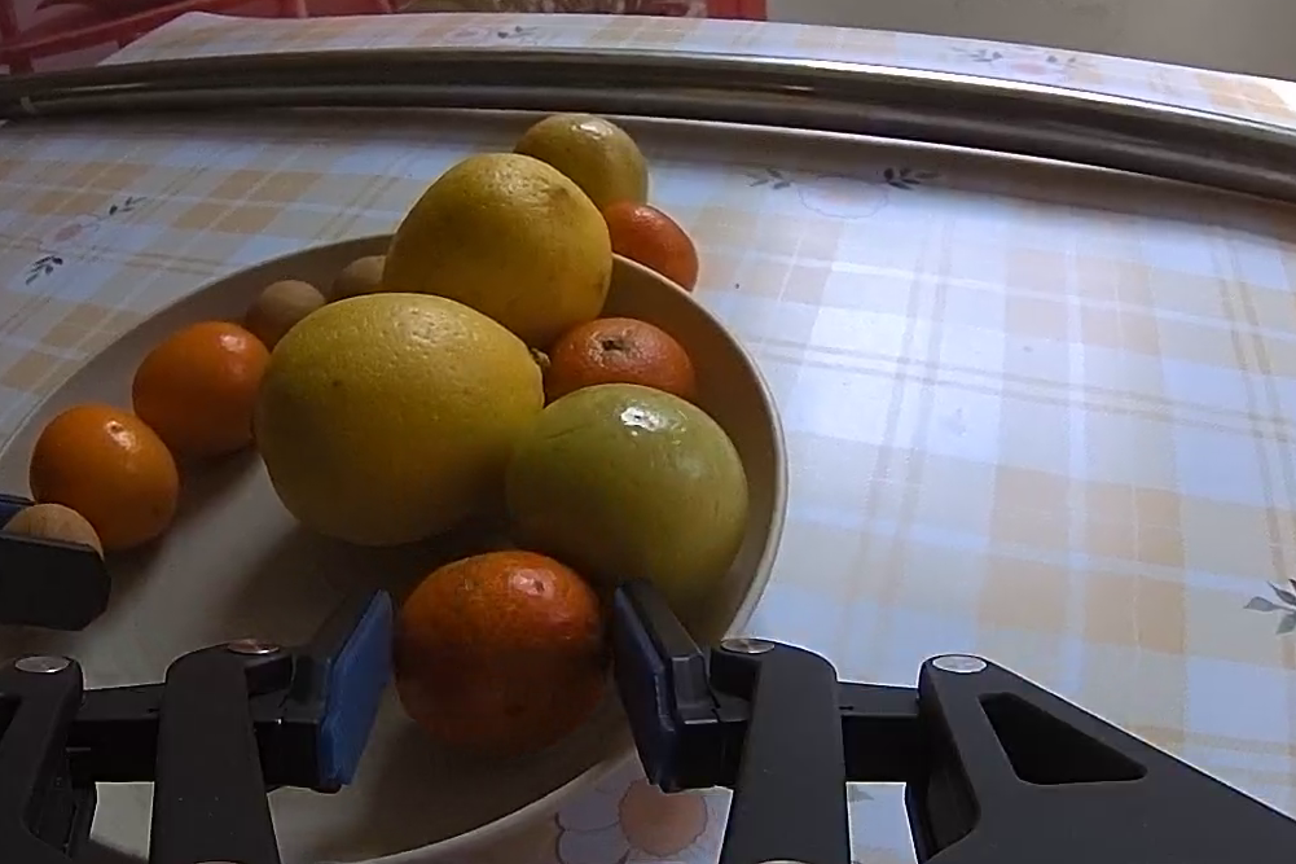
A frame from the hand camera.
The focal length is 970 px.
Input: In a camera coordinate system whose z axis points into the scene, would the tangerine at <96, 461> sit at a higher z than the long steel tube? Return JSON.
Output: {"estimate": "no"}
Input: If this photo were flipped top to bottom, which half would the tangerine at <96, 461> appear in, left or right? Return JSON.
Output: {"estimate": "left"}
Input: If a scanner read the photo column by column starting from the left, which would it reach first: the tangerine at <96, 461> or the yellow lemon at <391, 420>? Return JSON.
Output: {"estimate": "the tangerine"}
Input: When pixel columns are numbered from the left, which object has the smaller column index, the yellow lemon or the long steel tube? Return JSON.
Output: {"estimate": "the yellow lemon"}
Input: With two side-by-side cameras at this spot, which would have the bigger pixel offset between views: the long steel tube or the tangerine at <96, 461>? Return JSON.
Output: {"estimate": "the tangerine"}
